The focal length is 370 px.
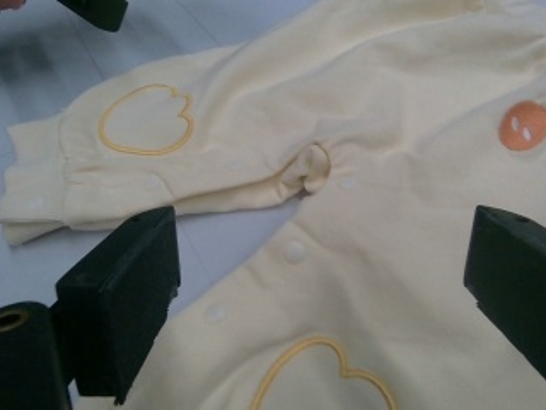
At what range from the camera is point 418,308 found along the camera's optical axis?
5.91 inches

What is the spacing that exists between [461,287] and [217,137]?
14.9cm

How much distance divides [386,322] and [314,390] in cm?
3.9

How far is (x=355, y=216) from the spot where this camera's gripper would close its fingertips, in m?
0.061

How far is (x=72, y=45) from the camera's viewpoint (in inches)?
12.46

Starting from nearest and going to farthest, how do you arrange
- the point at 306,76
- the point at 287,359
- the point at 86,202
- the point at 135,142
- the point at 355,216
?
the point at 287,359, the point at 355,216, the point at 86,202, the point at 135,142, the point at 306,76

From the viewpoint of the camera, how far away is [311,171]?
186 mm

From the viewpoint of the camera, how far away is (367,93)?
229mm

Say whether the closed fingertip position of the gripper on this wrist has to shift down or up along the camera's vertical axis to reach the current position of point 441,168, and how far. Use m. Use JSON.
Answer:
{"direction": "up", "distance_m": 0.026}

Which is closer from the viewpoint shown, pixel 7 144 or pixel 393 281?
pixel 393 281

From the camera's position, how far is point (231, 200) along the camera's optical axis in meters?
0.196

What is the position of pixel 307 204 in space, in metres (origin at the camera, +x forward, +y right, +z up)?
(0.168, 0.016, 0.000)

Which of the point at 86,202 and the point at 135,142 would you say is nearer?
the point at 86,202

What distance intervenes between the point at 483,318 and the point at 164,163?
16.9cm

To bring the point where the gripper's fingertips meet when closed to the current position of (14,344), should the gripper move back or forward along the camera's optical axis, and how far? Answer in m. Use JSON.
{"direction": "back", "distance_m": 0.054}

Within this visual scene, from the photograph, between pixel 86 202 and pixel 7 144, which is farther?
pixel 7 144

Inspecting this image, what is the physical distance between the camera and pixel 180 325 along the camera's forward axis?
0.147 metres

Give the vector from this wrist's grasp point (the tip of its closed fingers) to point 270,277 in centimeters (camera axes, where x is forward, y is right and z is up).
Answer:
(4.8, -1.4, -2.5)

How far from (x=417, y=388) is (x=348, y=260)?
5.4 centimetres

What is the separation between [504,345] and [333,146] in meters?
0.115

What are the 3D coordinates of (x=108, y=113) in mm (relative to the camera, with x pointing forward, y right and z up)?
(230, -100, 56)

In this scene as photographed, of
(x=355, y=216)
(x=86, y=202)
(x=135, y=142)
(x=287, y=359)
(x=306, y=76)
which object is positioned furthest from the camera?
(x=306, y=76)

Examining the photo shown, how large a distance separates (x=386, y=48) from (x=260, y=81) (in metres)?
0.088

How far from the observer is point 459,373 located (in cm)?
13.6

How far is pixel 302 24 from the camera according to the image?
0.871ft

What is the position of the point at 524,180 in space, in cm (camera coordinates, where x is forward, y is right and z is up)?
(18.6, 13.0, 1.3)

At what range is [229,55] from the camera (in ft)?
0.822
